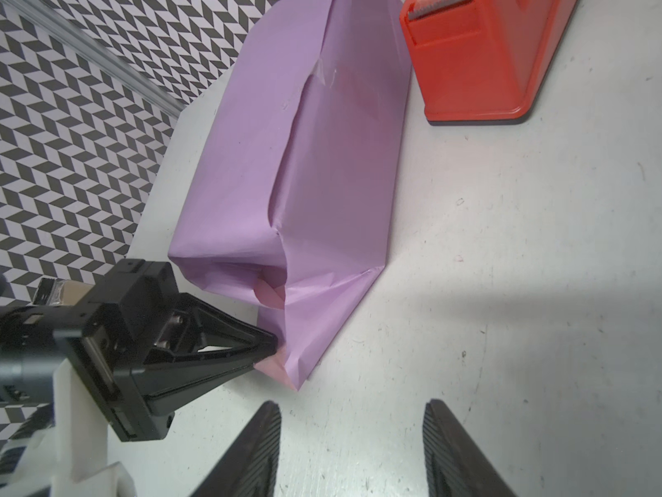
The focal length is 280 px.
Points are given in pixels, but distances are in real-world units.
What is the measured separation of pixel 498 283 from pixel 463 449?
0.09 m

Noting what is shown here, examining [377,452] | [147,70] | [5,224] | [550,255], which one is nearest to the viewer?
[550,255]

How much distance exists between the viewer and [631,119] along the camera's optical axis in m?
0.12

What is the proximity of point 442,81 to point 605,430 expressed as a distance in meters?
0.16

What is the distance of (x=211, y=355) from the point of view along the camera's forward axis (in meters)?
0.18

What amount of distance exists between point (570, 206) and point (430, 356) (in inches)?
3.51

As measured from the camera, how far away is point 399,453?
0.14 meters

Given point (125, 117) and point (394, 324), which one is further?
point (125, 117)

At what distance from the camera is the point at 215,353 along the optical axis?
182 millimetres

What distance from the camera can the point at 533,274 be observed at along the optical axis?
0.13 m

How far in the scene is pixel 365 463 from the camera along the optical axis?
0.15 meters

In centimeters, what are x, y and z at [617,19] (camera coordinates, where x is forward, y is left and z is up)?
(14.0, -14.0, 10.5)

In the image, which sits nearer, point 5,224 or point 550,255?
point 550,255

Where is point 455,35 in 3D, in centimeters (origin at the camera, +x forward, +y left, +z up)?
(13.5, -5.9, 9.5)

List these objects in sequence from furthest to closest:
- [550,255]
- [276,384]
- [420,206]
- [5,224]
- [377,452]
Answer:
[5,224] → [276,384] → [420,206] → [377,452] → [550,255]

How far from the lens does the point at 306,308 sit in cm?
17.3

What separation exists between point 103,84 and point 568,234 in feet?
2.87

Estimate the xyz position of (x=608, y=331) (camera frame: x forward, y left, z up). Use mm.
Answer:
(107, -103, -29)

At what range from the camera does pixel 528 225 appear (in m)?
0.13

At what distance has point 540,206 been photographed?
132mm

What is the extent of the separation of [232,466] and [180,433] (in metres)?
0.26

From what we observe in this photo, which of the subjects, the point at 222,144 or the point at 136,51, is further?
the point at 136,51

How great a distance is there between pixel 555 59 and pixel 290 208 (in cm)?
15.9
